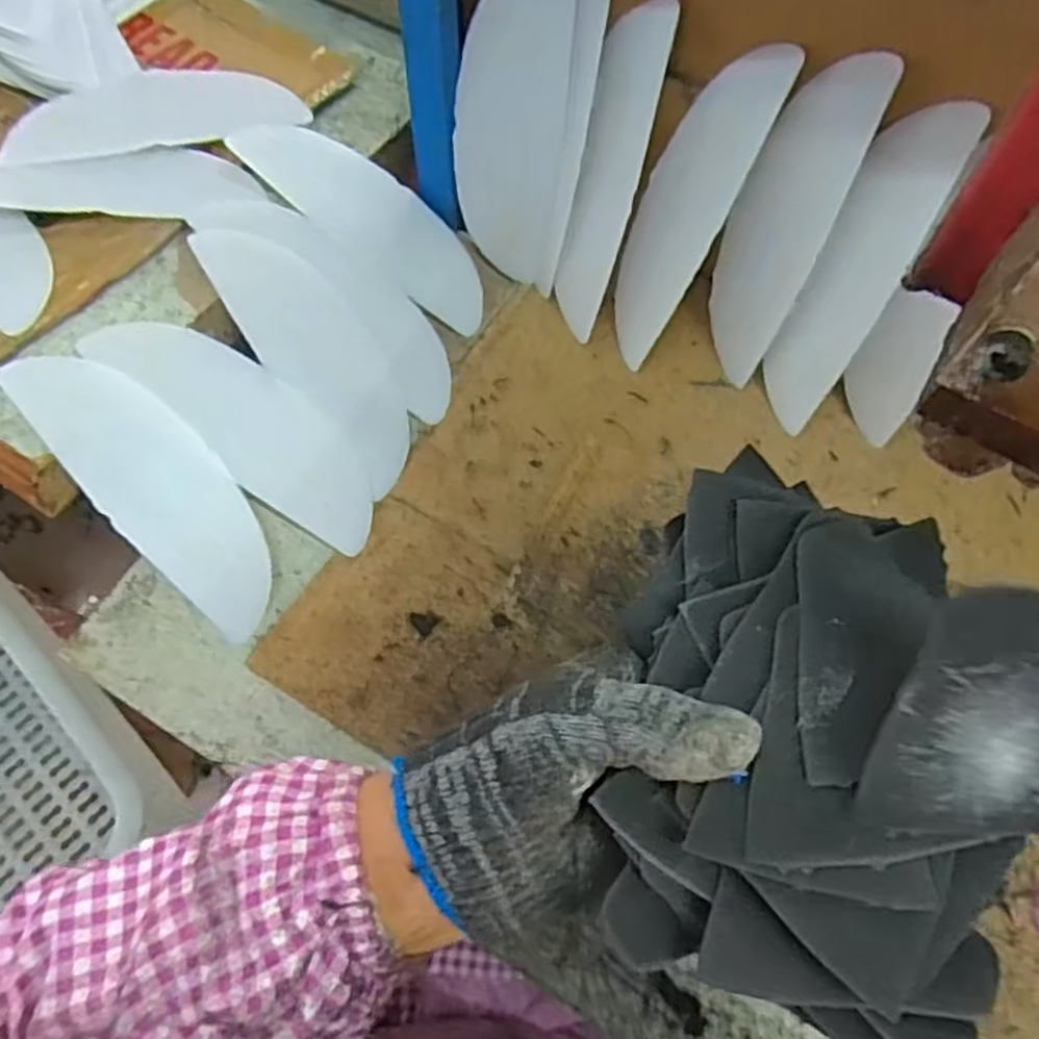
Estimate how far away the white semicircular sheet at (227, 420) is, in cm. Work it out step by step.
Edge pixels: (107, 326), (367, 539)
Real span ≈ 20.1 cm
Span in the image = sqrt((367 - 107)^2 + (539 - 326)^2) = 336 px
Focal length ≈ 820 px
Depth = focal length * real span / span in the image = 820 * 20.1 / 336 = 49.1 cm
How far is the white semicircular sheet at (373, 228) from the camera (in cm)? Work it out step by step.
Edge pixels: (236, 131), (481, 324)
Real span ≈ 21.0 cm
Span in the image = sqrt((481 - 236)^2 + (324 - 131)^2) = 312 px
Depth = focal length * real span / span in the image = 820 * 21.0 / 312 = 55.2 cm
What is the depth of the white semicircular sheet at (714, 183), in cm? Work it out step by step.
Edge pixels: (790, 43), (628, 368)
Real span ≈ 22.0 cm
Span in the image = sqrt((790 - 628)^2 + (368 - 43)^2) = 363 px
Depth = focal length * real span / span in the image = 820 * 22.0 / 363 = 49.7 cm
